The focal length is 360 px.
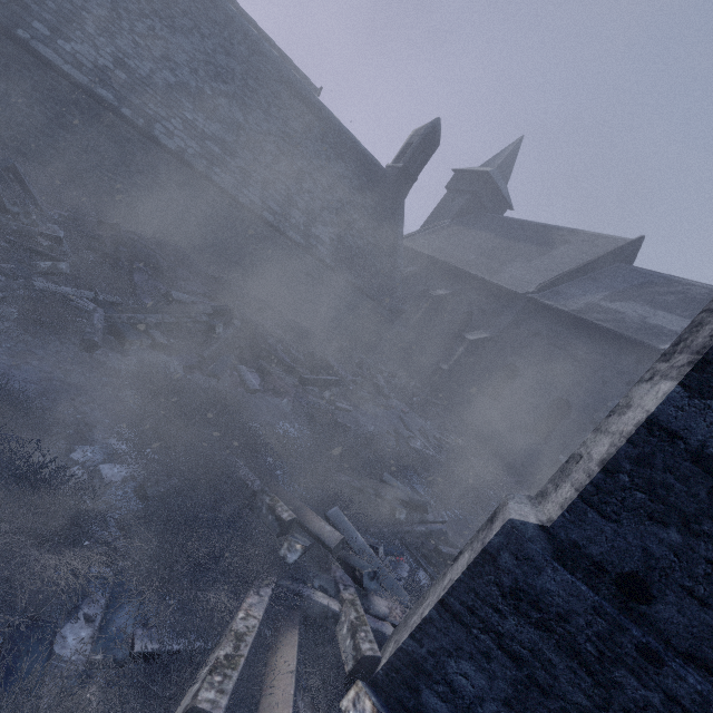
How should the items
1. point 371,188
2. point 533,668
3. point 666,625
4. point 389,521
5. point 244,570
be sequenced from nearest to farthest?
1. point 666,625
2. point 533,668
3. point 244,570
4. point 389,521
5. point 371,188

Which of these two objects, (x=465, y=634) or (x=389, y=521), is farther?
(x=389, y=521)

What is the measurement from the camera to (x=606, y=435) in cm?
258

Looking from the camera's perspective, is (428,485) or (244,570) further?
(428,485)

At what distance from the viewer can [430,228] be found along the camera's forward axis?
2817 cm

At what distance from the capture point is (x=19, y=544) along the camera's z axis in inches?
88.8

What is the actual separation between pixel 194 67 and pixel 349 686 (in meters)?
17.3

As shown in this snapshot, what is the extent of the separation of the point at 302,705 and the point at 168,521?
1769 millimetres

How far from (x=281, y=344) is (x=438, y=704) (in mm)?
7928

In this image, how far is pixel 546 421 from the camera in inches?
586

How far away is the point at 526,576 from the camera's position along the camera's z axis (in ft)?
7.95

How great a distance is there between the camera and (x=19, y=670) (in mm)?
1979

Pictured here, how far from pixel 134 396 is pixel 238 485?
169cm

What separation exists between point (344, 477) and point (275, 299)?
10094 millimetres

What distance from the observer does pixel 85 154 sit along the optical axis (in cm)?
1063

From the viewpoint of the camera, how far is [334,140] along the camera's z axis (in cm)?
1783

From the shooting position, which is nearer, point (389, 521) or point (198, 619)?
point (198, 619)

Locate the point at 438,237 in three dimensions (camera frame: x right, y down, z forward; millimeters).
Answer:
(6036, -8747, 26281)

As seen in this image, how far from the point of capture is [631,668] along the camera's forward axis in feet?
7.24

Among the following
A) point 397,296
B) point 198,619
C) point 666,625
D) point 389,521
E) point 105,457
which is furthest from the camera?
point 397,296

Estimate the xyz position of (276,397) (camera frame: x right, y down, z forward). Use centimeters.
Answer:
(-167, 85, 745)

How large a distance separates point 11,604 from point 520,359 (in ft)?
57.5

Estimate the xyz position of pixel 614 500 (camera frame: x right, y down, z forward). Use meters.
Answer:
(1.65, 0.93, 2.29)
